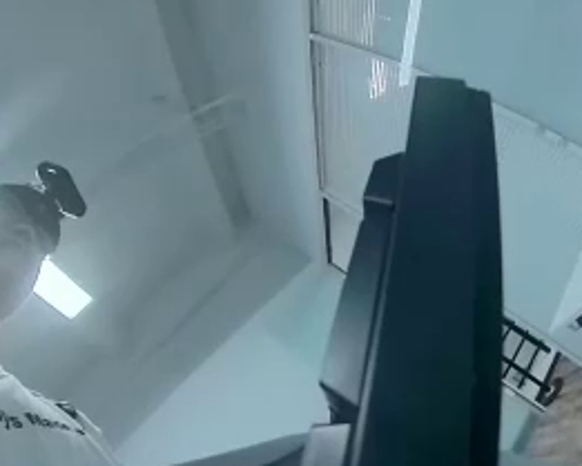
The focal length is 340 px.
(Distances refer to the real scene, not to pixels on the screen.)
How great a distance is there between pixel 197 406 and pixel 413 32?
2.748 meters

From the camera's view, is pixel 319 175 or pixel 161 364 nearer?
pixel 319 175

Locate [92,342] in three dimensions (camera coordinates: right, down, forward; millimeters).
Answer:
(-1708, 866, 2675)

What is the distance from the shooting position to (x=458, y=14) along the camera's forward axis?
1010 mm

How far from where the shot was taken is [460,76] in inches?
45.01

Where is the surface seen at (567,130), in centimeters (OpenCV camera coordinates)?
(93.6, -39.5, 91.3)

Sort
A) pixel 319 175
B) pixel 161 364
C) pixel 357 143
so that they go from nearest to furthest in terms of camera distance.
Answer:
pixel 357 143 < pixel 319 175 < pixel 161 364

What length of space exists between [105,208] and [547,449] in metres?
3.407

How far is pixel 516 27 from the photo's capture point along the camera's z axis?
2.888 feet

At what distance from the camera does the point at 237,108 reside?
2.474 m

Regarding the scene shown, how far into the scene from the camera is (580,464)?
103.9 cm

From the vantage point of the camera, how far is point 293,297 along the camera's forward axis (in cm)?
286.6

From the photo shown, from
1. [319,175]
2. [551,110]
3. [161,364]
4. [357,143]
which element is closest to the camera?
[551,110]

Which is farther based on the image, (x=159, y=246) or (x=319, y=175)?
(x=159, y=246)

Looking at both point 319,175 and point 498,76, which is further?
point 319,175

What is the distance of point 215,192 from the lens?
9.972 feet

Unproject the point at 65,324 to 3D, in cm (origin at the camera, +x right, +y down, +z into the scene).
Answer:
(-177.8, 65.3, 244.0)

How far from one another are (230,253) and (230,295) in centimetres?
45.9

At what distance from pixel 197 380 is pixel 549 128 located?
9.175ft

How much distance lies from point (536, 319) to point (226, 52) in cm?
251.6

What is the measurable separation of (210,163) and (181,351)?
1.575 metres

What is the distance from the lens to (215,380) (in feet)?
8.341

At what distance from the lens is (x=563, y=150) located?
0.954 m
